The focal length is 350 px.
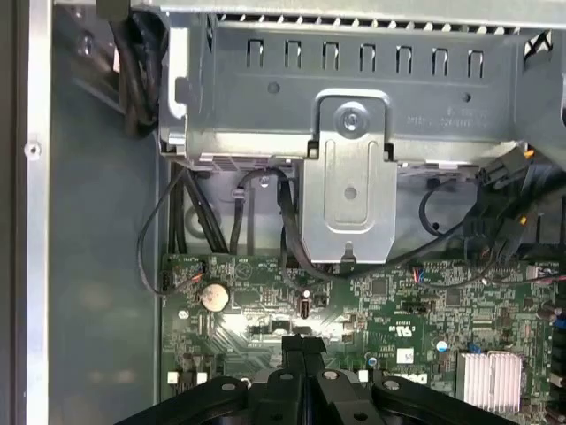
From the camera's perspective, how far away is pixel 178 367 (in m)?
0.262

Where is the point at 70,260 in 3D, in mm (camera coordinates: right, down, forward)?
(-85, 18, 139)

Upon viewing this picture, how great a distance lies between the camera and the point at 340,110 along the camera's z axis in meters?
0.179

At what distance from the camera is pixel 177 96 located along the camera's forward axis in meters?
0.116

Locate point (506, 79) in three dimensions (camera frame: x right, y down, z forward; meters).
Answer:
(0.117, -0.072, 0.181)

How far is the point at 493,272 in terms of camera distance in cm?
27.1

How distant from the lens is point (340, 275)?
243mm

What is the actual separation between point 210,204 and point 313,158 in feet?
0.396

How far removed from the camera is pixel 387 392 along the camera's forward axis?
0.104 metres

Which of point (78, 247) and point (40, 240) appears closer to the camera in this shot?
point (40, 240)

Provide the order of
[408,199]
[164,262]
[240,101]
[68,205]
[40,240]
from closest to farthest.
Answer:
[40,240], [68,205], [240,101], [164,262], [408,199]

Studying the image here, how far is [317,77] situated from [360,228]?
0.081m

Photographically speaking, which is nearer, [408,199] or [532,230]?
[532,230]

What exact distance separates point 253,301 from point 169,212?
3.73 inches

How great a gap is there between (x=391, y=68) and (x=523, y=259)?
19.7cm

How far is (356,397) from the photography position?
0.101 metres

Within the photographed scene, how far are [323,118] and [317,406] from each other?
130 millimetres

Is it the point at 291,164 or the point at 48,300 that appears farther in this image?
the point at 291,164

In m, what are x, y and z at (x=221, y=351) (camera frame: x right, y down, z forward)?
(-0.046, 0.102, 0.264)

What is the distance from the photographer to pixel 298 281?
265 millimetres

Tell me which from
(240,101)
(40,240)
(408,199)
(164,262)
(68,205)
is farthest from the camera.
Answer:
(408,199)

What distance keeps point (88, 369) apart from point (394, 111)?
0.193 metres

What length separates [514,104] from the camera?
0.588 ft
